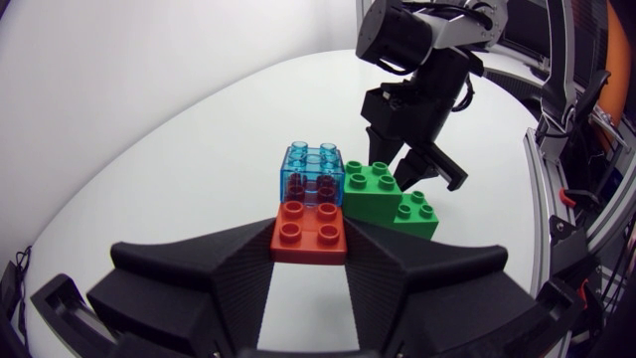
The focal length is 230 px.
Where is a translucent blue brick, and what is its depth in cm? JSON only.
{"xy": [312, 169], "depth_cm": 11.0}
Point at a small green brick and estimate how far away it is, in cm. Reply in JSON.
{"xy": [372, 199], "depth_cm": 11.0}
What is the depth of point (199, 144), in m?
0.45
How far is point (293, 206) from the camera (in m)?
0.11
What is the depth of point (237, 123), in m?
0.49
